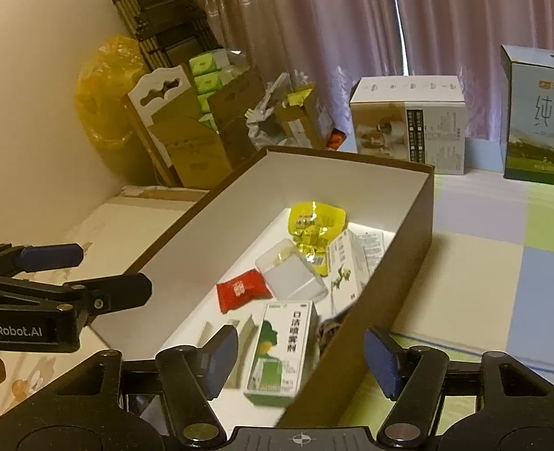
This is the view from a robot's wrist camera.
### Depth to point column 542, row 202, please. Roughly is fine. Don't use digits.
Forty-one centimetres.

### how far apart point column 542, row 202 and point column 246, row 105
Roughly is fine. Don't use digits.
One hundred five centimetres.

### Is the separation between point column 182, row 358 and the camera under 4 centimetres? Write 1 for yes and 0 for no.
0

